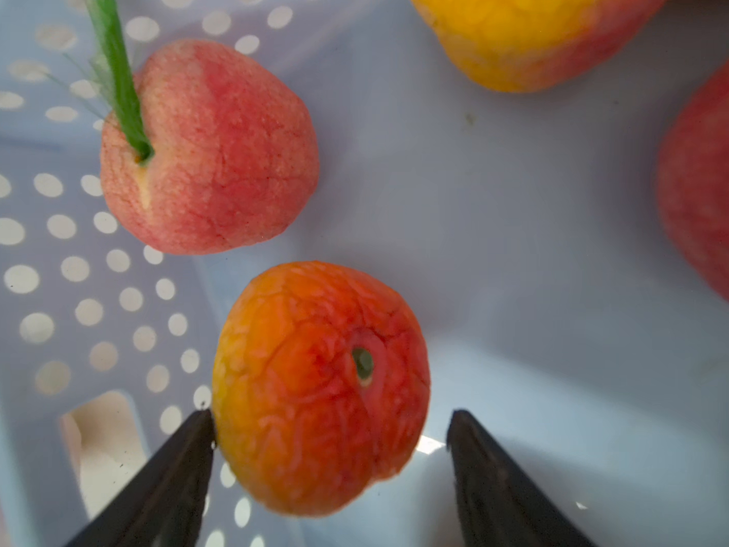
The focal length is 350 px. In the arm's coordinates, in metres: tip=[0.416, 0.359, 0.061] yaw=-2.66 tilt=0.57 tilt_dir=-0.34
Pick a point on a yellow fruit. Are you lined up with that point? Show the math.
Yellow fruit: pixel (529, 9)
Going straight down, the gripper lands at: (330, 434)
Gap right in the picture ≈ 0.043 m
Gap up in the picture ≈ 0.089 m
Picture right, in the arm's axes = (cos(yaw), sin(yaw)) = (cos(-2.66), sin(-2.66)) = (-0.886, -0.463)
Picture up, in the arm's axes = (-sin(yaw), cos(yaw)) = (0.463, -0.886)
Move = gap right × picture right + gap up × picture up = 0.043 × (-0.886, -0.463) + 0.089 × (0.463, -0.886) = (0.003, -0.099) m
Target = tip + move = (0.416, 0.359) + (0.003, -0.099) = (0.419, 0.260) m
Distance to move = √(0.003² + (-0.099)²) = 0.099 m
Lined up (within 0.02 m)? 0.099 ≥ 0.02, so no
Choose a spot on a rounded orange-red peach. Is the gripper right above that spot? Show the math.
Rounded orange-red peach: pixel (320, 373)
Going straight down, the gripper lands at: (330, 434)
Gap right in the picture ≈ 0.006 m (as if seen from straight overhead; perspective puts the point's pixel left of the landing spot)
Gap up in the picture ≈ 0.024 m
Picture right, in the arm's axes = (cos(yaw), sin(yaw)) = (cos(-2.66), sin(-2.66)) = (-0.886, -0.463)
Picture up, in the arm's axes = (-sin(yaw), cos(yaw)) = (0.463, -0.886)
Move = gap right × picture right + gap up × picture up = 0.006 × (-0.886, -0.463) + 0.024 × (0.463, -0.886) = (0.006, -0.024) m
Target = tip + move = (0.416, 0.359) + (0.006, -0.024) = (0.422, 0.335) m
Distance to move = √(0.006² + (-0.024)²) = 0.025 m
Lined up (within 0.02 m)? 0.025 ≥ 0.02, so no
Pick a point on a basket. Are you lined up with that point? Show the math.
Basket: pixel (481, 197)
Going straight down, the gripper lands at: (330, 434)
Gap right in the picture ≈ 0.036 m
Gap up in the picture ≈ 0.062 m
Picture right, in the arm's axes = (cos(yaw), sin(yaw)) = (cos(-2.66), sin(-2.66)) = (-0.886, -0.463)
Picture up, in the arm's axes = (-sin(yaw), cos(yaw)) = (0.463, -0.886)
Move = gap right × picture right + gap up × picture up = 0.036 × (-0.886, -0.463) + 0.062 × (0.463, -0.886) = (-0.003, -0.072) m
Target = tip + move = (0.416, 0.359) + (-0.003, -0.072) = (0.413, 0.287) m
Distance to move = √((-0.003)² + (-0.072)²) = 0.072 m
Lined up (within 0.02 m)? 0.072 ≥ 0.02, so no
